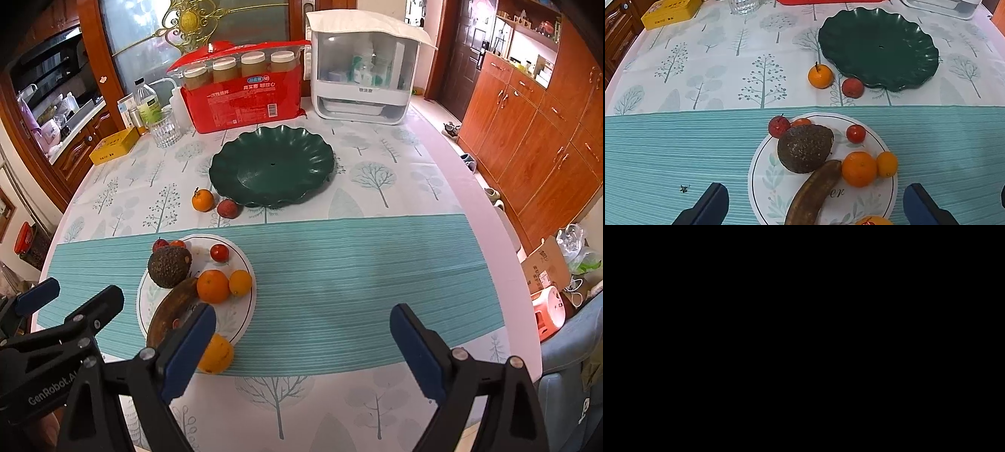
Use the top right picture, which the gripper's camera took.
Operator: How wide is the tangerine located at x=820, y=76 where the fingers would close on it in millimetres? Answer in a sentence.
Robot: The width of the tangerine located at x=820, y=76 is 42 mm.
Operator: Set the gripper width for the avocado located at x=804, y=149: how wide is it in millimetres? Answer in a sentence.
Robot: The avocado located at x=804, y=149 has a width of 62 mm.
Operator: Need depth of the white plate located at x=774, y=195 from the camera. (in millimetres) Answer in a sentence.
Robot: From the lens, the white plate located at x=774, y=195 is about 290 mm away.
